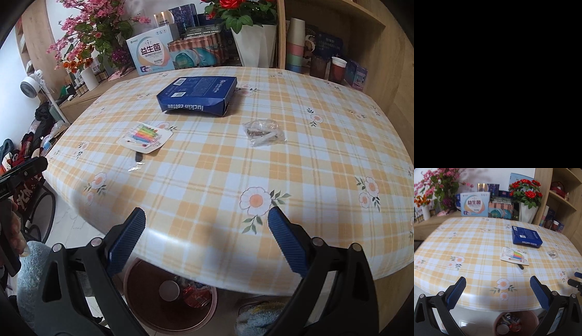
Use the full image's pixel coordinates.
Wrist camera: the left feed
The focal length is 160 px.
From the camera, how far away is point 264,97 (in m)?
0.326

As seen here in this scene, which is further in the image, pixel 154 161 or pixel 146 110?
pixel 146 110

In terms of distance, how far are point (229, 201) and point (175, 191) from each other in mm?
74

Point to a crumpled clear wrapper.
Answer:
(263, 132)

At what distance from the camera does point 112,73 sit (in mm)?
977

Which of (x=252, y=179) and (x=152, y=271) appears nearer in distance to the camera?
(x=252, y=179)

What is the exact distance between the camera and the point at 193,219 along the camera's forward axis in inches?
7.24

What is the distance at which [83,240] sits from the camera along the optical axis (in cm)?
65.8

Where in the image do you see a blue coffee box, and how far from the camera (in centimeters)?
[198, 94], 29.1 centimeters

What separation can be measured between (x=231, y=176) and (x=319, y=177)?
5.21 inches

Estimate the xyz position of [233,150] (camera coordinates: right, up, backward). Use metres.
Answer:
(0.039, 0.023, -0.241)

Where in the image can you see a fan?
(32,86)

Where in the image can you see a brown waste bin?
[148, 297]

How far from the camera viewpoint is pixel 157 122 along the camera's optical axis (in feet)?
1.058

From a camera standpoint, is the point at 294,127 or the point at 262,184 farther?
the point at 294,127

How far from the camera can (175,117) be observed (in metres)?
0.321

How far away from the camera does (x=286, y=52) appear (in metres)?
0.407

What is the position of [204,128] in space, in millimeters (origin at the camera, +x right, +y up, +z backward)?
(-4, 67, -283)

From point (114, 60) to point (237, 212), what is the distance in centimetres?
119.4

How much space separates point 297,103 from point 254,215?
28.2 centimetres

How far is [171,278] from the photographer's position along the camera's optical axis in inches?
19.43
